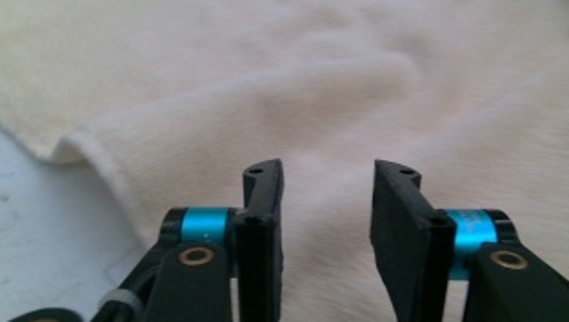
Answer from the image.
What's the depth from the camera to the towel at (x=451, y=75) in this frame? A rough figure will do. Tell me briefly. The depth of the towel at (x=451, y=75) is 24 centimetres.
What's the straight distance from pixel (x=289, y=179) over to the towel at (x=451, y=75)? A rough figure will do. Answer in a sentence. Between pixel (x=289, y=179) and the towel at (x=451, y=75), the distance is 13 centimetres.
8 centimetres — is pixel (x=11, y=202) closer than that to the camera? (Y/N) N
